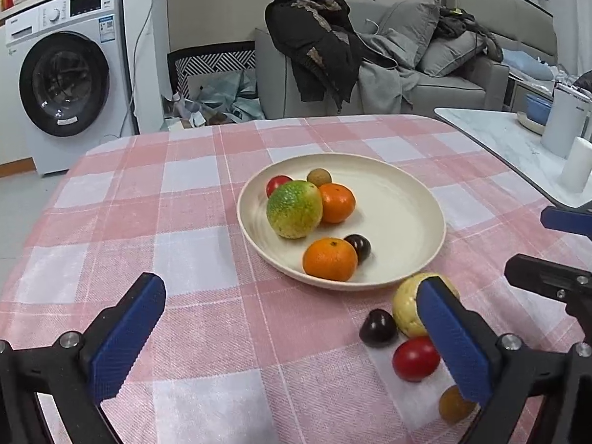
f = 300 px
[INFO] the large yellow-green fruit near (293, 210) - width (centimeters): 4.6
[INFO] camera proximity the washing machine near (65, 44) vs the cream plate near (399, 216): cream plate
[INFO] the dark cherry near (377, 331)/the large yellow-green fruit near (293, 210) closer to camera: dark cherry
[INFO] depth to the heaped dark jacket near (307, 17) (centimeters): 98.2
